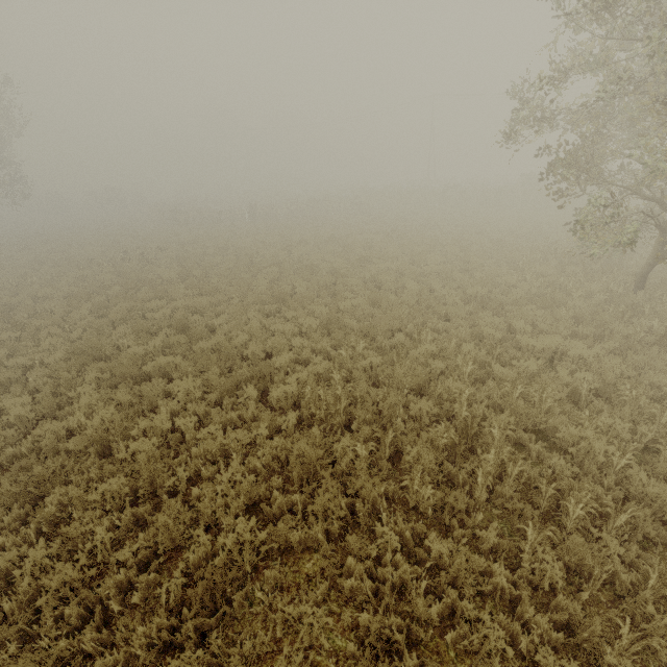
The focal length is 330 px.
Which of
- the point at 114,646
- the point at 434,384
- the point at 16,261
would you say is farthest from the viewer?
the point at 16,261

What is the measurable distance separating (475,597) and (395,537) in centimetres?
110

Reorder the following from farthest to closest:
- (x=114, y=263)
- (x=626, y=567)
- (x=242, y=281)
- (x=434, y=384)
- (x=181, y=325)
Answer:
(x=114, y=263)
(x=242, y=281)
(x=181, y=325)
(x=434, y=384)
(x=626, y=567)

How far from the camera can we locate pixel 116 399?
24.1 feet

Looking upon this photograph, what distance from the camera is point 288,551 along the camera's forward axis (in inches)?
182

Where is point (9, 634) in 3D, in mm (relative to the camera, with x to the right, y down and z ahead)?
(-3707, 3444, 3820)

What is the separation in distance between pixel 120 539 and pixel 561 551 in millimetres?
6051

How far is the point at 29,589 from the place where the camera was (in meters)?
4.10

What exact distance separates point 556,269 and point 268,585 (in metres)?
14.0

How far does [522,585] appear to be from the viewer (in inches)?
152

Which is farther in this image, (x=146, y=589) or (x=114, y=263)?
(x=114, y=263)

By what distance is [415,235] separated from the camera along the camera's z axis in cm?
2034

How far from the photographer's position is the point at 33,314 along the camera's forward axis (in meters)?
13.3

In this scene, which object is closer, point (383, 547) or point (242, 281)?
point (383, 547)

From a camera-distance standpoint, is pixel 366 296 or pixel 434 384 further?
pixel 366 296

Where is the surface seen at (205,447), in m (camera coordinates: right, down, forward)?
(-2.29, 2.05, 5.98)

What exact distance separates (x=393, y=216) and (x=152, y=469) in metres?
26.9

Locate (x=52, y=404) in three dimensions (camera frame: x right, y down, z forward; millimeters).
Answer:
(-6267, 1593, 7441)

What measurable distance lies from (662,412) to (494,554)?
13.3 ft

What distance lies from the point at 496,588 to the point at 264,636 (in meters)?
2.75

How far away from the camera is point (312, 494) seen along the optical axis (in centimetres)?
539

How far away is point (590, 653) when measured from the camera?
138 inches
